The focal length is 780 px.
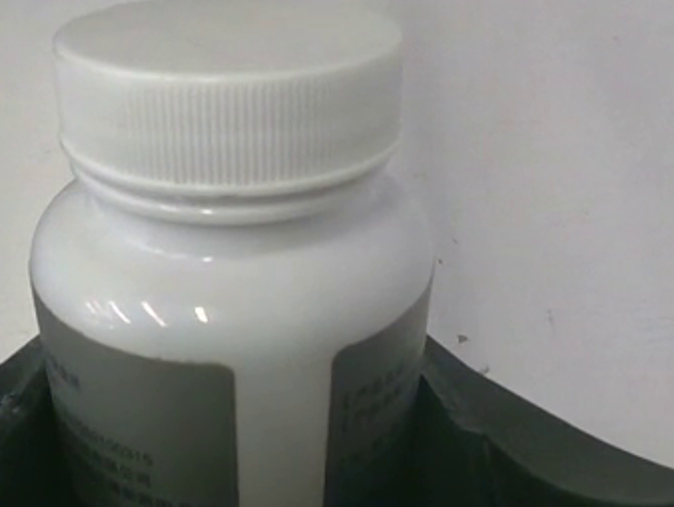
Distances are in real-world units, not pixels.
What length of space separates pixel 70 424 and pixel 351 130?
0.052 m

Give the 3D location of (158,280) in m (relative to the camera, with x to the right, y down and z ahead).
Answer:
(-0.019, 0.003, 0.082)

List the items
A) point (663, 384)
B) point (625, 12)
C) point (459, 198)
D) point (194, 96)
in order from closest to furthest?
1. point (194, 96)
2. point (663, 384)
3. point (459, 198)
4. point (625, 12)

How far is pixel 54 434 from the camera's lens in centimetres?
10.3

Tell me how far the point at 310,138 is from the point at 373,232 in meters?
0.016

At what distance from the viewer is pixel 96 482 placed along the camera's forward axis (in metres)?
0.097

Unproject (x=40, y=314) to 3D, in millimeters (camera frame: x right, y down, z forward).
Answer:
(-37, 8, 93)

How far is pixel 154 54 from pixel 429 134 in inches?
11.81

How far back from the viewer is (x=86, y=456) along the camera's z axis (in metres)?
0.096

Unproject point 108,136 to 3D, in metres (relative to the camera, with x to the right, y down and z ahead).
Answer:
(-0.023, -0.012, 0.077)

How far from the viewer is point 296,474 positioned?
0.303 ft

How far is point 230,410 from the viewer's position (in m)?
0.085

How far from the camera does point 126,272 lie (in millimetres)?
84

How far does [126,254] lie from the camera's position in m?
0.084

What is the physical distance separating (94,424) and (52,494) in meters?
0.018

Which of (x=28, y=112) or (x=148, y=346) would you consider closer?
(x=148, y=346)

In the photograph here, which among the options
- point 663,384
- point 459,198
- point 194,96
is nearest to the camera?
point 194,96

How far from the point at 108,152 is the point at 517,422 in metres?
0.056

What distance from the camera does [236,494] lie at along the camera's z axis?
3.60 inches

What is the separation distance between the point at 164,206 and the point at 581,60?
338mm

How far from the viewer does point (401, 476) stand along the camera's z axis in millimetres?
108

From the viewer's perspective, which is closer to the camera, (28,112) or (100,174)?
(100,174)
